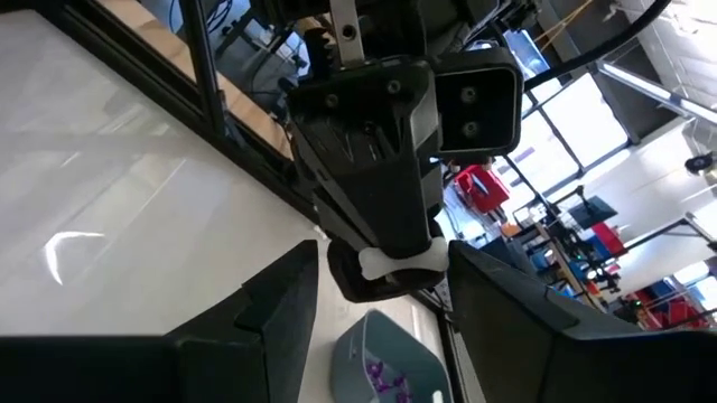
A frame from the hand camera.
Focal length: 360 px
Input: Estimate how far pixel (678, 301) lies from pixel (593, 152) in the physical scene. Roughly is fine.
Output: 171 centimetres
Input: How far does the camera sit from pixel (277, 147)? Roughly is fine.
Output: 59 centimetres
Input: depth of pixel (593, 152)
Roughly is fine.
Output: 415 centimetres
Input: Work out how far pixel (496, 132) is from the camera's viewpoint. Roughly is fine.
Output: 18 centimetres
